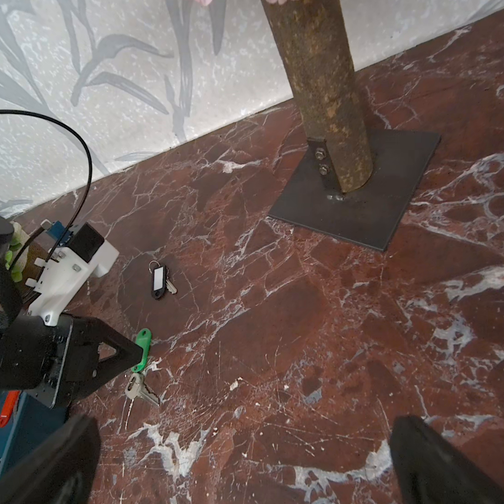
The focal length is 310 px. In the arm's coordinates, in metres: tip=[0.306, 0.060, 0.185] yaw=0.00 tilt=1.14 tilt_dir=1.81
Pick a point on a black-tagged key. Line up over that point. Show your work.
Black-tagged key: at (158, 281)
Going straight down, the gripper lands at: (355, 464)
Error right in the image ≈ -0.215 m
Error up in the image ≈ 0.191 m
Image right, in the arm's axes = (cos(yaw), sin(yaw)) = (cos(0.00), sin(0.00)) = (1.000, 0.000)
Image up, in the arm's axes = (-sin(yaw), cos(yaw)) = (0.000, 1.000)
Move = error right × image right + error up × image up = -0.215 × (1.000, 0.000) + 0.191 × (0.000, 1.000) = (-0.215, 0.191) m
Target = tip + move = (0.306, 0.060) + (-0.215, 0.191) = (0.091, 0.251) m
Distance to move = √((-0.215)² + 0.191²) = 0.288 m
Lined up before the move (within 0.02 m)? 0.288 ≥ 0.02, so no
